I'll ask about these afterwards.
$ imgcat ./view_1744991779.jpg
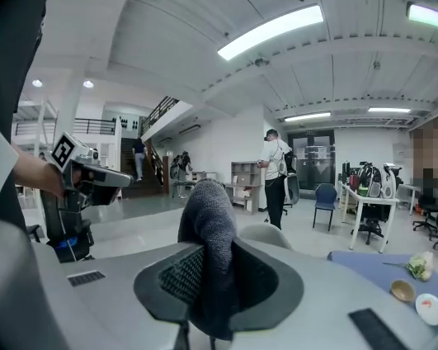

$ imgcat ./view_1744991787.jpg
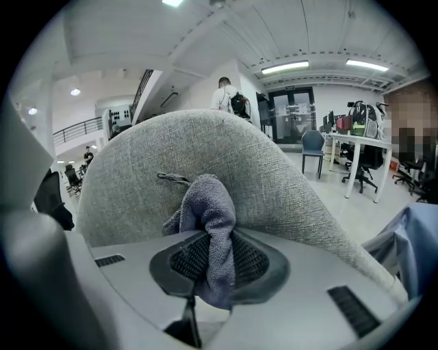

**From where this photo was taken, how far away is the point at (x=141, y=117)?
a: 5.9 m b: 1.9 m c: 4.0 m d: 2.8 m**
c

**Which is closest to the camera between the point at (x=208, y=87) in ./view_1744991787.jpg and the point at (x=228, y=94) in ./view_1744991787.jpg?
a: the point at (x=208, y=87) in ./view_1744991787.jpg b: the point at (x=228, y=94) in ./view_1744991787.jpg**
b

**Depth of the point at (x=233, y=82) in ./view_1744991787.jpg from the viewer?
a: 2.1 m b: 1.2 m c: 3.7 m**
a

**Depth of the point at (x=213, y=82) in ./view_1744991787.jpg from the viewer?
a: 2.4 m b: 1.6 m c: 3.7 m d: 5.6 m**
a

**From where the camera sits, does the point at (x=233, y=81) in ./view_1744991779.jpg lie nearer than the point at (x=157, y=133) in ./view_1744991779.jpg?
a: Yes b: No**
a

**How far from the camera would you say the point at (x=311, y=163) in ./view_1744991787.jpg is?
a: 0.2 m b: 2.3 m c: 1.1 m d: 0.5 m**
b

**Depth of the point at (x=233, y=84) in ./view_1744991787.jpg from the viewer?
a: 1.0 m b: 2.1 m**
b

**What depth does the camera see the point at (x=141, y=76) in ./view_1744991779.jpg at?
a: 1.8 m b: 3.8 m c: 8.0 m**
a

